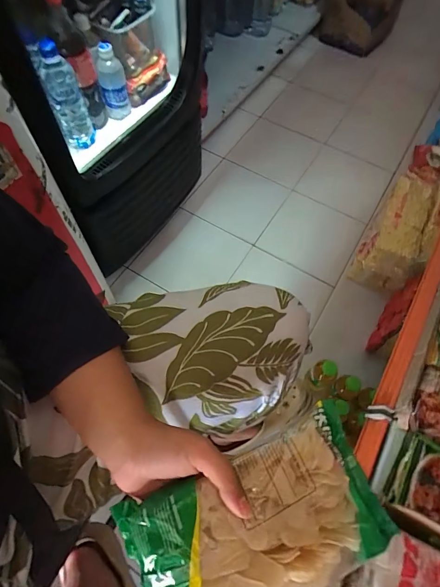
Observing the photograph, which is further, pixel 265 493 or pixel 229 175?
pixel 229 175

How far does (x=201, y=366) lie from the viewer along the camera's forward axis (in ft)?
1.170

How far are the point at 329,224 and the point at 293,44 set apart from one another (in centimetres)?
103.6

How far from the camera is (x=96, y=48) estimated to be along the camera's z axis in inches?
30.70

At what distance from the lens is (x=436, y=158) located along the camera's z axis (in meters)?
1.155

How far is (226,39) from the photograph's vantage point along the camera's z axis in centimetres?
156.2

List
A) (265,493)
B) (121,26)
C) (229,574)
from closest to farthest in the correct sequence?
(229,574) < (265,493) < (121,26)

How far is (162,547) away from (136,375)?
147 millimetres

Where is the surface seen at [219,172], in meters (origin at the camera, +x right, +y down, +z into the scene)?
(-0.003, -0.505, 1.435)

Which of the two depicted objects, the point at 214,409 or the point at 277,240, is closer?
the point at 214,409

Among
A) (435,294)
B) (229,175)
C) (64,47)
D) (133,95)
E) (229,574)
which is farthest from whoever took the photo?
(229,175)

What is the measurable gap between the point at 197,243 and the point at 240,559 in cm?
101.4

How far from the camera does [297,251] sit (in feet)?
4.669

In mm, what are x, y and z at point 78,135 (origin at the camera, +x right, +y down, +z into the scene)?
(-341, -379, 830)

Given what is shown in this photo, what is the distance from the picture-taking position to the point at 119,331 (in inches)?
13.85

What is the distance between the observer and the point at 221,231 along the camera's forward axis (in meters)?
1.207

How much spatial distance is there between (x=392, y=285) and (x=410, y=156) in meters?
0.687

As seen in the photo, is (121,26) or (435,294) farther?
(121,26)

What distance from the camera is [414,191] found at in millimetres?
919

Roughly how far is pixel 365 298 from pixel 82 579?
875 mm

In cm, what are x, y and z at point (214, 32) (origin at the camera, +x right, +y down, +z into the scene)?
(-2.6, -115.4, 152.6)

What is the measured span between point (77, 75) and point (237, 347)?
0.740 meters

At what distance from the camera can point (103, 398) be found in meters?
0.287
